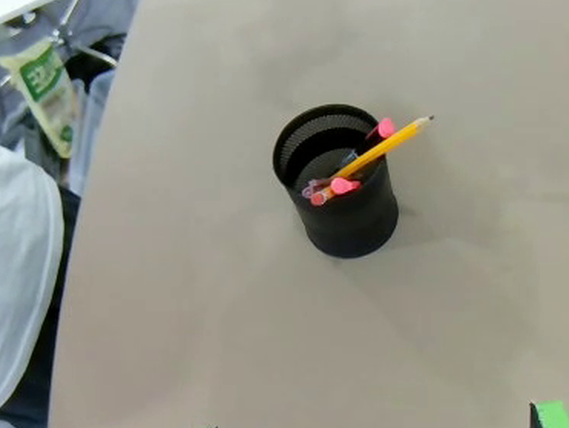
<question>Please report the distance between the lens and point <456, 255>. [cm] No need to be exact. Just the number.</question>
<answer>44</answer>
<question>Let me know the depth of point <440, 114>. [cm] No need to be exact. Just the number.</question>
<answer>50</answer>
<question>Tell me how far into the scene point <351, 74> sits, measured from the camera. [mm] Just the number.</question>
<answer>555</answer>
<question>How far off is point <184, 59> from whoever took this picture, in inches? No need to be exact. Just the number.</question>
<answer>25</answer>
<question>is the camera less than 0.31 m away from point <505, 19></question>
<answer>No</answer>
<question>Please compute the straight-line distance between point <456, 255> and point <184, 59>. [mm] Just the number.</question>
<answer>391</answer>
